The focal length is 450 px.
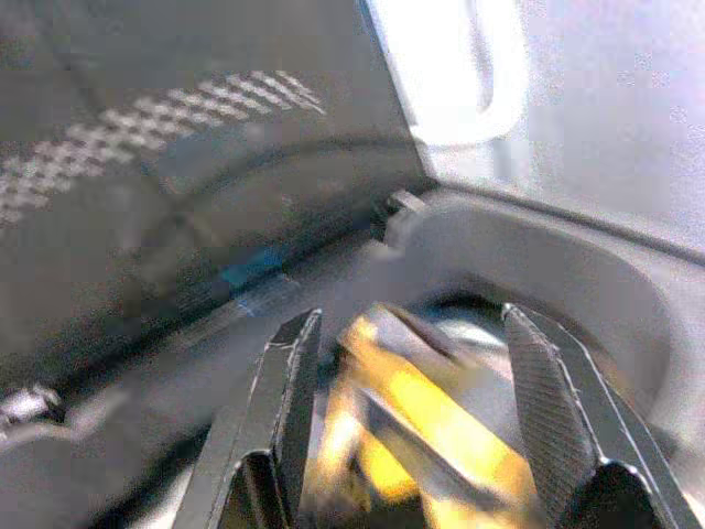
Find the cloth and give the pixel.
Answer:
(430, 419)

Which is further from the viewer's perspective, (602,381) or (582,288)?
(582,288)

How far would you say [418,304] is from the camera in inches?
17.24

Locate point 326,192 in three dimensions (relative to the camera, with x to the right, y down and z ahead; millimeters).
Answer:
(-29, -65, 403)

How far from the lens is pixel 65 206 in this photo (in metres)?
0.319

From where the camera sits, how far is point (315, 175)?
0.395 metres

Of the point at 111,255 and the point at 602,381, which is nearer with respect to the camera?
the point at 602,381

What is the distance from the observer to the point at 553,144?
0.719 metres

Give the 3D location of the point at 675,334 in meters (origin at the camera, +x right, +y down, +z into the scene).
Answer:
(0.176, 0.039, 0.246)

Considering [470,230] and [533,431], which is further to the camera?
[470,230]

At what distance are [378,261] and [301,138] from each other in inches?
5.19

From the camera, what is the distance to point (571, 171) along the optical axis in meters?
0.715

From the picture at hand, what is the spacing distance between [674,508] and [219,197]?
35.3 cm

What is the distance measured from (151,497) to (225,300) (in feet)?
0.578

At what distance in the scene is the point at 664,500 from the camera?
61 mm

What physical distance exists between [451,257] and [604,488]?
0.354m

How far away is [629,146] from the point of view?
60.5 cm

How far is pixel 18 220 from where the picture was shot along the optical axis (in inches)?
12.16
